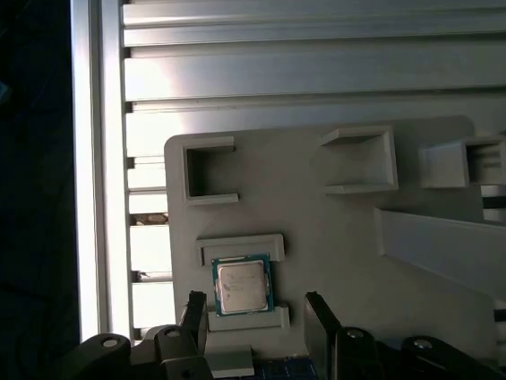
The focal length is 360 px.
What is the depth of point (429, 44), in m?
0.255
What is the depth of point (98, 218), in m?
0.248
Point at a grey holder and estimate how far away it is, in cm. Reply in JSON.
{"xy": [459, 173], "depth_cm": 20.8}
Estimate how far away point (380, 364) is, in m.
0.091
